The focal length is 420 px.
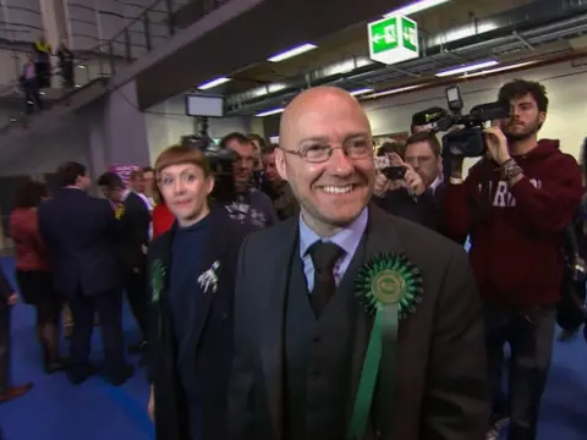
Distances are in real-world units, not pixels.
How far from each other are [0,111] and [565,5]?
11.7 metres

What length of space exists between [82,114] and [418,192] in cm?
1144

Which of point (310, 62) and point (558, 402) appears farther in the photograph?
point (310, 62)

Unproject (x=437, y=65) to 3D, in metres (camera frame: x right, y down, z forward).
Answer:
(2.57, -2.76, 7.35)

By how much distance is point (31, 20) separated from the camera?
35.7 ft

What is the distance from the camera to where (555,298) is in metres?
1.63

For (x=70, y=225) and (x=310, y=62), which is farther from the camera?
(x=310, y=62)

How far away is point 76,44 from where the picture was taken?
1089cm

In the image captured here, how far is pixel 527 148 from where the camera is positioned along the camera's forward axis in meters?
1.70

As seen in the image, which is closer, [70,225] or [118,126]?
[70,225]

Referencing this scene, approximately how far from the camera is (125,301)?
5.77 metres

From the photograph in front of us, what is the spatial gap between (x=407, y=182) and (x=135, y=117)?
8.45m

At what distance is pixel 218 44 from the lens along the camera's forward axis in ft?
20.6

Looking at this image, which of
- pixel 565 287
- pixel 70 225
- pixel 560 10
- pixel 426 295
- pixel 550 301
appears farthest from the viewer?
pixel 560 10

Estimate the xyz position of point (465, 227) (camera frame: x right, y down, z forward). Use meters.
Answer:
(0.75, 0.03, 1.79)

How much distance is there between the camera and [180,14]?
10.2 m

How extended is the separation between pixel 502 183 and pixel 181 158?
132cm

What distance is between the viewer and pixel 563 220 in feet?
5.12

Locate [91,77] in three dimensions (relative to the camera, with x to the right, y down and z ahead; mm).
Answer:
(-5132, -3637, 11154)

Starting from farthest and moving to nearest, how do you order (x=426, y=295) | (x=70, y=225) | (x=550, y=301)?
(x=70, y=225)
(x=550, y=301)
(x=426, y=295)

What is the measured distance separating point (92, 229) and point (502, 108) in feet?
9.14

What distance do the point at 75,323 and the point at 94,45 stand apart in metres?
10.1

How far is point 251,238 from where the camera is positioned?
1.08 meters
